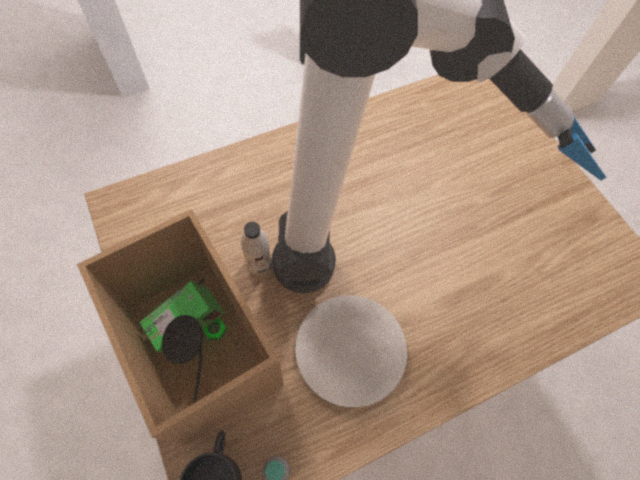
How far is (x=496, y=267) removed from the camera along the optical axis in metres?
1.003

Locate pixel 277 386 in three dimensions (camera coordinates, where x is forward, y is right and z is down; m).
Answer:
(0.858, -0.079, 0.274)

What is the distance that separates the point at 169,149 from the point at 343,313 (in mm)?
1303

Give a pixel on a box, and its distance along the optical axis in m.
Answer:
(179, 305), 0.838 m

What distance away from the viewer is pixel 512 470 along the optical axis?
1.429 metres

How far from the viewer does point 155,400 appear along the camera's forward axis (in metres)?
0.715

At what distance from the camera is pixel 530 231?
104.7 centimetres

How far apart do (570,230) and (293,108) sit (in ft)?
4.372

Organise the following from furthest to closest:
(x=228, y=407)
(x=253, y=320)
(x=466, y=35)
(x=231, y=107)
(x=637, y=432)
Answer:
(x=231, y=107)
(x=637, y=432)
(x=228, y=407)
(x=253, y=320)
(x=466, y=35)

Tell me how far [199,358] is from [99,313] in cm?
24.1

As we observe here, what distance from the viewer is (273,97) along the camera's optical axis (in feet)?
6.777

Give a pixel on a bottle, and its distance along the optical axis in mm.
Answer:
(255, 249), 864 mm

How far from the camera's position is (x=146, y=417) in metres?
0.636

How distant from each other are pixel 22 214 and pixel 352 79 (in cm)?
173.9

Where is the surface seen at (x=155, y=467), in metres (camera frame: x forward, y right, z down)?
(1.392, -0.499, 0.690)

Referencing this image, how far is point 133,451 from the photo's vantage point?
1.409 m

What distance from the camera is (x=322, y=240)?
816mm

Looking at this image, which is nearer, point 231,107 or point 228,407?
point 228,407

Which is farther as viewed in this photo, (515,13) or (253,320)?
(515,13)
